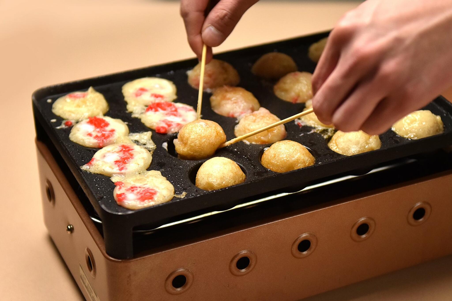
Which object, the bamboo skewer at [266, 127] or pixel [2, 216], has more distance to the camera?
pixel [2, 216]
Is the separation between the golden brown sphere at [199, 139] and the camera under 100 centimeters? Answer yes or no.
yes
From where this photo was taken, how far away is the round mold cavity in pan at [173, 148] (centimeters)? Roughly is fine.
69 centimeters
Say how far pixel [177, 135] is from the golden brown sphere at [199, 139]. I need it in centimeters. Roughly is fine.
4 centimeters
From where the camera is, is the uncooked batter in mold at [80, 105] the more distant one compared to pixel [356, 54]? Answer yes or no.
yes
